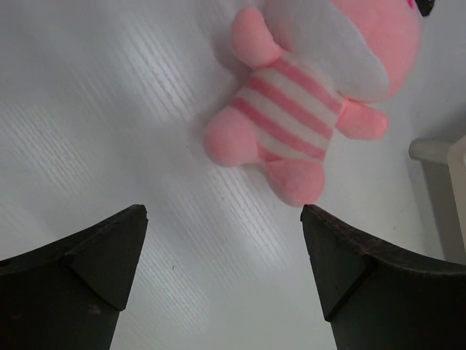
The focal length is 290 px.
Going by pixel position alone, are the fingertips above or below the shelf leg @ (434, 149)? Below
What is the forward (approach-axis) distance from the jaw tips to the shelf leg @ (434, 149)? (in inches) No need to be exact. 5 inches
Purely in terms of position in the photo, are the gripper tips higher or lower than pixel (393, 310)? Higher
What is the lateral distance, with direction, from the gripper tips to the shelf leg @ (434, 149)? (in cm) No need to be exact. Right: 21 centimeters
